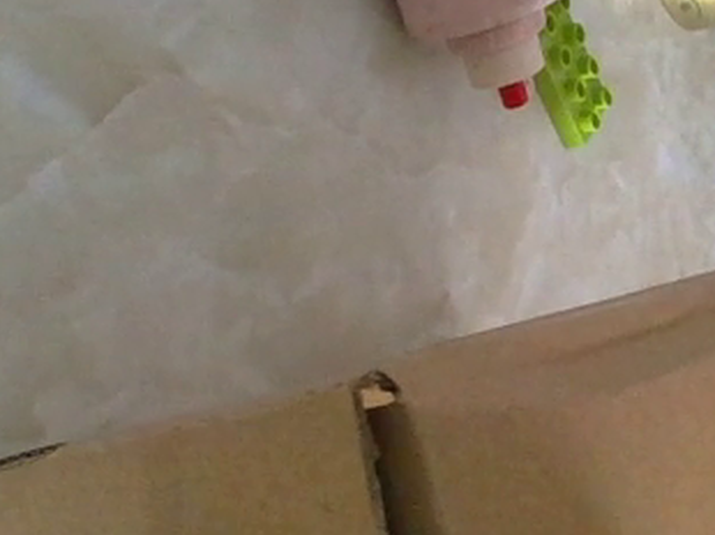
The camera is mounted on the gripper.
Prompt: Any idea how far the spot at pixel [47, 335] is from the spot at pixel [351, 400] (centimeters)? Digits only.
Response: 15

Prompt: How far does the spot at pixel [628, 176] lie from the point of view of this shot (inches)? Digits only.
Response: 17

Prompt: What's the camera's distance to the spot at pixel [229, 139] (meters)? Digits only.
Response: 0.25

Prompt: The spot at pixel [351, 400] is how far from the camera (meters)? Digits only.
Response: 0.08

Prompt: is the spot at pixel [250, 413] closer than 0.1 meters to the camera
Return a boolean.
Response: true

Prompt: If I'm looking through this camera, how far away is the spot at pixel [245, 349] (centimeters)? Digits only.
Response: 26

